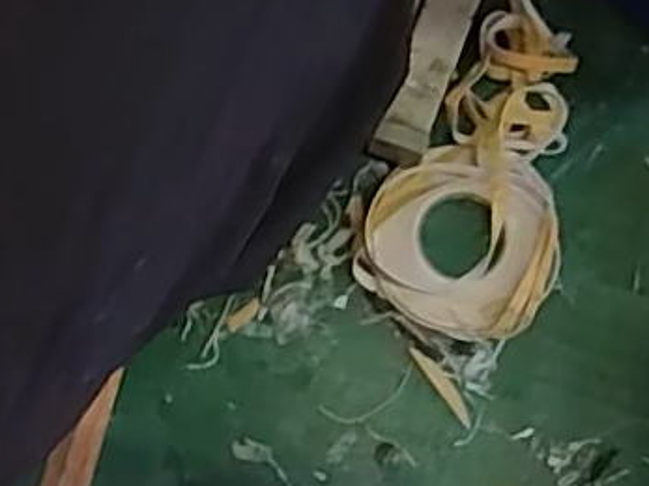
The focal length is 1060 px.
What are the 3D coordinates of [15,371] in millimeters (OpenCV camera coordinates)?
(-110, 45, 381)

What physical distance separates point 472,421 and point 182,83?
59.6 cm

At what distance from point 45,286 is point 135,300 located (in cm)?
5.3

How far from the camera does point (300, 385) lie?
93.1cm

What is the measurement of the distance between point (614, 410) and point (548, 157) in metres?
0.232

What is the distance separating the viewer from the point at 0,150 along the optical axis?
0.367 m

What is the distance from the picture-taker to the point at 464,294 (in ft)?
3.044

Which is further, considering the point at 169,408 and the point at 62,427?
the point at 169,408

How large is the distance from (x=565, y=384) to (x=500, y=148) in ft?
0.716

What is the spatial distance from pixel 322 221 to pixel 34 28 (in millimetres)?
575

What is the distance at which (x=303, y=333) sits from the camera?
93.9 cm

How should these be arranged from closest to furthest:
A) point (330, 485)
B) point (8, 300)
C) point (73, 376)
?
point (8, 300) < point (73, 376) < point (330, 485)

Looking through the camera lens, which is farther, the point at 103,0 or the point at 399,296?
the point at 399,296

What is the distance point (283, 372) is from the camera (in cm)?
93.3

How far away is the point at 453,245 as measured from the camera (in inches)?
37.09

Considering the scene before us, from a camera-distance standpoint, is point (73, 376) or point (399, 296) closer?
point (73, 376)

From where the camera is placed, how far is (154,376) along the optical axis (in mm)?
931

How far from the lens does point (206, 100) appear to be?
0.398m

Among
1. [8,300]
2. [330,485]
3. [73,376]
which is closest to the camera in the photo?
[8,300]

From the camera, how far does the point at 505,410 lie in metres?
0.947

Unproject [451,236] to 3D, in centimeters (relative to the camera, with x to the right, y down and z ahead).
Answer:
(11.4, -0.6, 94.4)

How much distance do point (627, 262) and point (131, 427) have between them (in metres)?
0.459

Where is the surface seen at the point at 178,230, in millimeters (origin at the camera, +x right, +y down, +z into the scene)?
(-58, -5, 422)
